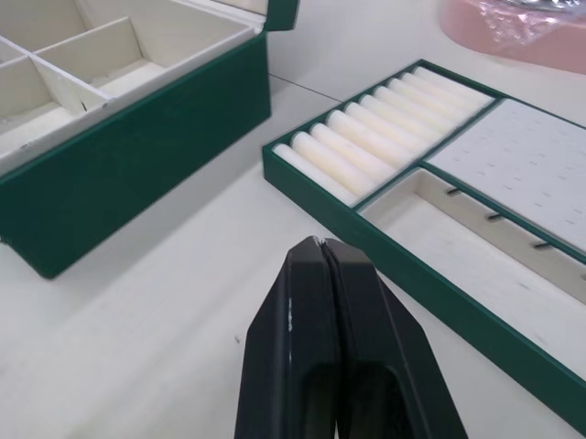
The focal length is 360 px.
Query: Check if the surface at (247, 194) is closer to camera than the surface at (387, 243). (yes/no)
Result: No
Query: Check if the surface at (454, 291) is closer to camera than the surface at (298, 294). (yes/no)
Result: No
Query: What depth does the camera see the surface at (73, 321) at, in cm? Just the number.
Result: 15.6
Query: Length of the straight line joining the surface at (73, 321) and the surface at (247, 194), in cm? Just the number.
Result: 10.5
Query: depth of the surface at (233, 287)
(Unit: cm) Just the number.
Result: 16.7
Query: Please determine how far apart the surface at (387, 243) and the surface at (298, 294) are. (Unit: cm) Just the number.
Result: 10.4
